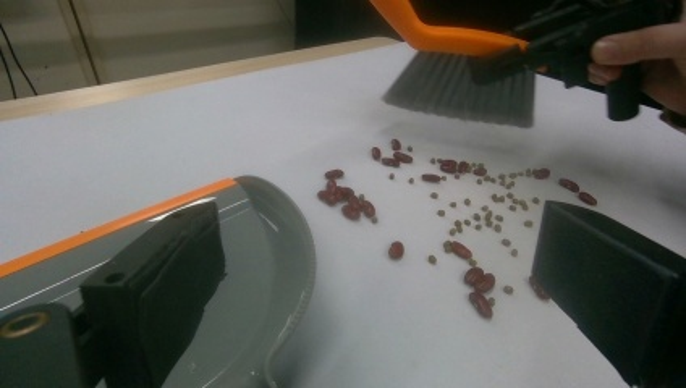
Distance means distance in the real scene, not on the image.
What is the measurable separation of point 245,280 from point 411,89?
32.7cm

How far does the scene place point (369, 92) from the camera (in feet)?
1.409

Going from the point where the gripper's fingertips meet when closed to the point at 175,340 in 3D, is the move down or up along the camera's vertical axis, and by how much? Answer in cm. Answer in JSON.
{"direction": "down", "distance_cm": 2.2}

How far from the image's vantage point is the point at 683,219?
28.7cm

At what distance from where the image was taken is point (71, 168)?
0.259 metres

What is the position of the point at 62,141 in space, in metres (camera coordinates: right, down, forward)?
(-0.230, -0.043, 0.284)

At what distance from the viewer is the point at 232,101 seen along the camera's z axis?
0.375m

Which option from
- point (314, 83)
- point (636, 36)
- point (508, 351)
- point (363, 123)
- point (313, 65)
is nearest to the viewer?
point (508, 351)

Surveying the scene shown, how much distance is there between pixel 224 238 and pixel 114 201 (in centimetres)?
8.7

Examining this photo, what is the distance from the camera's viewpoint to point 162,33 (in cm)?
134.6

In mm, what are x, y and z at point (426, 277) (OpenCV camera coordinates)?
(50, 50, 212)

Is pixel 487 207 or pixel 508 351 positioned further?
pixel 487 207

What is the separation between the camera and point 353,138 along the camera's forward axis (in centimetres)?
33.7

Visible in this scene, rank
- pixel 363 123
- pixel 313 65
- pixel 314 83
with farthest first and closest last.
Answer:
pixel 313 65 → pixel 314 83 → pixel 363 123

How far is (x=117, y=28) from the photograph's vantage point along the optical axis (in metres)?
1.233

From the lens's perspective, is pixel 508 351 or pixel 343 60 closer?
pixel 508 351

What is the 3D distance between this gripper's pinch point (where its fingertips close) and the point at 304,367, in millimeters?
93

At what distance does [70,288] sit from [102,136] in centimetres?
16.7

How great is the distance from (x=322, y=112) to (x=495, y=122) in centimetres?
19.4

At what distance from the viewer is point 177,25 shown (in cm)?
136.6

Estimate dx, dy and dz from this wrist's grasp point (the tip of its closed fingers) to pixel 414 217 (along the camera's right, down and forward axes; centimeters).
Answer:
(4.2, 0.9, 14.2)

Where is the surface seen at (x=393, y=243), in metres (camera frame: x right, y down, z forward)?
(0.033, 0.032, 0.229)

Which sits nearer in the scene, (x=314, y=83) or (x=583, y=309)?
(x=583, y=309)

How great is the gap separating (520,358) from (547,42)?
22.6 cm

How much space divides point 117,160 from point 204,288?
245 millimetres

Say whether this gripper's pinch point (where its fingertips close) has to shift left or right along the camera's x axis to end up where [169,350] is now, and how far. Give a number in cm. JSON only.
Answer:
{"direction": "left", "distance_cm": 4.3}

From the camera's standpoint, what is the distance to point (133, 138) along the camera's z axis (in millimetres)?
299
